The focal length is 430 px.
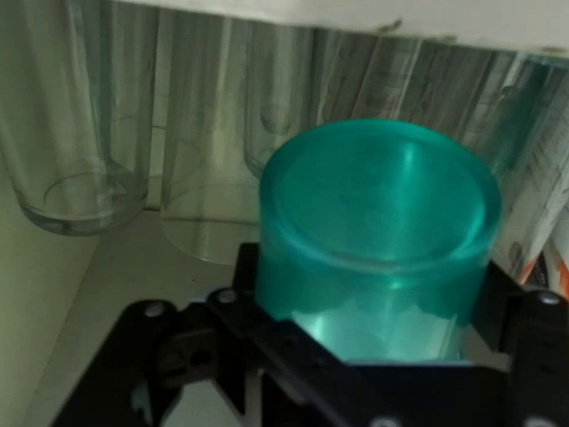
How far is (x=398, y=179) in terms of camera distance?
0.146 metres

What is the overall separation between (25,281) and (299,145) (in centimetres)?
21.2

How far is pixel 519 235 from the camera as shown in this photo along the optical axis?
25.9cm

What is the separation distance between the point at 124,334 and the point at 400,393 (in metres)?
0.063

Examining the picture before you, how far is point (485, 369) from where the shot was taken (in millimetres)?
96

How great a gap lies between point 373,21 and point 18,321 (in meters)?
0.272

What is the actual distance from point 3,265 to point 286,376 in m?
0.214

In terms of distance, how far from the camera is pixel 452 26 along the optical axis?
98mm

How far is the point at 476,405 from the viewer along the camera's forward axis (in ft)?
0.277

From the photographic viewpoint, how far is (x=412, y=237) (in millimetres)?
132

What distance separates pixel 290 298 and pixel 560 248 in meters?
0.205

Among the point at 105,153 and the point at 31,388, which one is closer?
the point at 105,153

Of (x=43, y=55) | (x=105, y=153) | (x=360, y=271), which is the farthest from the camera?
(x=105, y=153)

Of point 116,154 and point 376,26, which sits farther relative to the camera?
point 116,154

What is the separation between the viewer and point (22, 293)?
26.2 centimetres

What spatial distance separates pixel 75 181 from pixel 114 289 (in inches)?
7.06

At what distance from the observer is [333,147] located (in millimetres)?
151

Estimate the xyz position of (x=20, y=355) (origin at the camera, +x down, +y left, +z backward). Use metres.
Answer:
(0.091, 0.169, -0.275)

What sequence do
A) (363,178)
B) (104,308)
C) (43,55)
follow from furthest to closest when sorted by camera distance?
(104,308) → (43,55) → (363,178)

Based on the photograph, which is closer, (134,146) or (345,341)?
(345,341)

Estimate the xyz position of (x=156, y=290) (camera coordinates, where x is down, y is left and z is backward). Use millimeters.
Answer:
(69, 115, -387)

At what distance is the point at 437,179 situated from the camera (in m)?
0.146

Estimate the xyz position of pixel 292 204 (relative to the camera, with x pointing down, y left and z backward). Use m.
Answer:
(-0.003, -0.002, -0.136)
